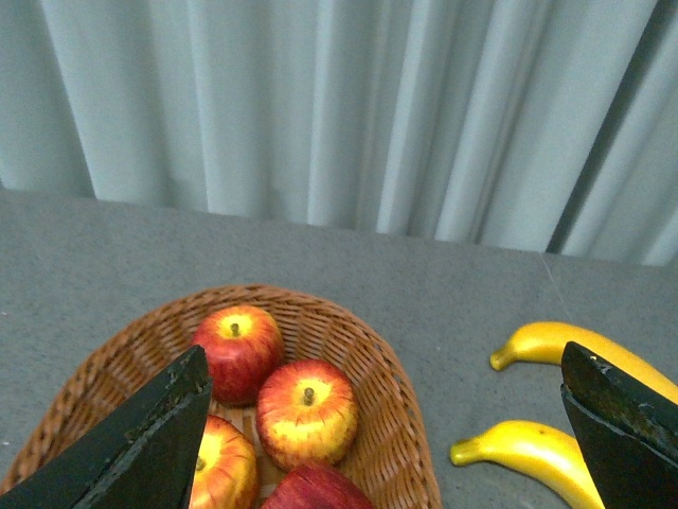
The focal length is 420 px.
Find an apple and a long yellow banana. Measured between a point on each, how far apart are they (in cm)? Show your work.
Apple: pixel (307, 405), depth ≈ 27.5 cm
Long yellow banana: pixel (535, 450), depth ≈ 31.2 cm
Gap in the image plane ≈ 17.3 cm
Depth gap = 31.2 − 27.5 = 3.7 cm
Total distance = √(gap in the image plane² + depth gap²) = √(17.3² + 3.7²) = 17.7 cm
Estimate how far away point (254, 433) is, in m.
0.316
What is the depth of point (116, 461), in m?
0.064
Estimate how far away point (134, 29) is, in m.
0.492
